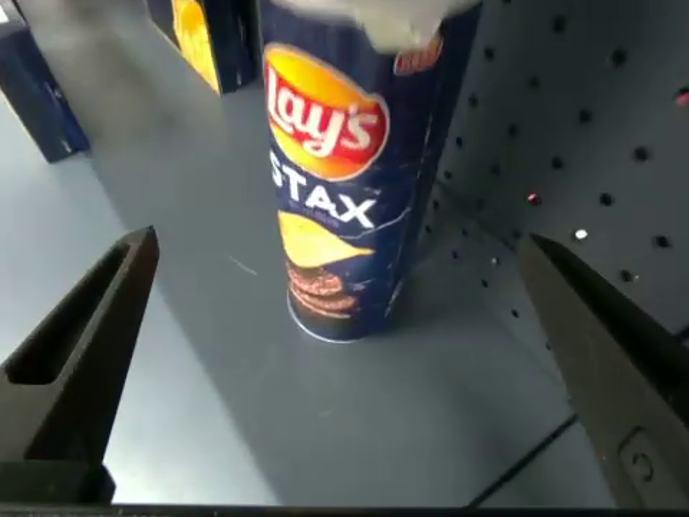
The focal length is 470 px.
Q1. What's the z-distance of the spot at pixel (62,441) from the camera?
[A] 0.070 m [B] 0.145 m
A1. [A]

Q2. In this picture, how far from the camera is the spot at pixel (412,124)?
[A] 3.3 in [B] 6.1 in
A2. [B]

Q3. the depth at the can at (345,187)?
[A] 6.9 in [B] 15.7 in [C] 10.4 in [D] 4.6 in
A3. [A]

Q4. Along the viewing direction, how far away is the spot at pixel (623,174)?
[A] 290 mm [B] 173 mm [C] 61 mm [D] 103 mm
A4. [B]

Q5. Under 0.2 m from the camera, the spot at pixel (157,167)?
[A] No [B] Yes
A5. [A]

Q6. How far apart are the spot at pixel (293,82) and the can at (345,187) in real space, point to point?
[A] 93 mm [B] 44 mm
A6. [B]

